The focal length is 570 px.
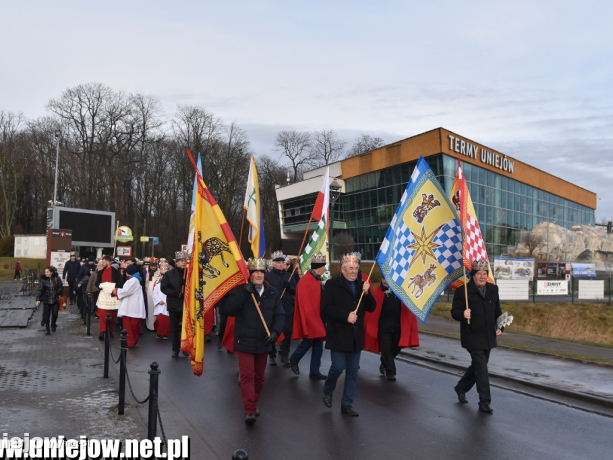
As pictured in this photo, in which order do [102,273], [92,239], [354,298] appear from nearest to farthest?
[354,298] < [102,273] < [92,239]

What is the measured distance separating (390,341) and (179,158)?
49.1m

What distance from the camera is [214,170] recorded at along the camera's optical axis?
55603 mm

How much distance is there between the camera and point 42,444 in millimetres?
5623

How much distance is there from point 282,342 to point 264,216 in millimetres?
59718

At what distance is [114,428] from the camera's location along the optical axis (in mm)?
6344

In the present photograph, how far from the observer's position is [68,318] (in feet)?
62.9

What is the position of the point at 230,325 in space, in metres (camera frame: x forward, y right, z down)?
(10.19, -1.34, 1.69)

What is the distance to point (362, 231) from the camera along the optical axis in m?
58.9

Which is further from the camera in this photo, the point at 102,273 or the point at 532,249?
the point at 532,249

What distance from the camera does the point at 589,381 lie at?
9215mm

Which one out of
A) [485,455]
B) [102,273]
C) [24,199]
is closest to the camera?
[485,455]

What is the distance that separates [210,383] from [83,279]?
11.4 m

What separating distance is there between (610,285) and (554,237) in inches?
1144

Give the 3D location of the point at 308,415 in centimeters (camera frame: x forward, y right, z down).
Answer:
(716, 3, 231)

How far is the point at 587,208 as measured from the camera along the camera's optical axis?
74.3 m

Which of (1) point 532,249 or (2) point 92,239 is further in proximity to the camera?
(1) point 532,249

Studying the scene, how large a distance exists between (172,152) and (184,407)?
173ft

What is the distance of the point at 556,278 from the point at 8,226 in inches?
1874

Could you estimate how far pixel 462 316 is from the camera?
7407 millimetres

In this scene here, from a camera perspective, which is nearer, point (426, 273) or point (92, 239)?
point (426, 273)

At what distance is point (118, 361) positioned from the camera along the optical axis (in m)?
10.2

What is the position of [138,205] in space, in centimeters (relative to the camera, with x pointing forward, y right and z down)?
(6045, -1762, -258)
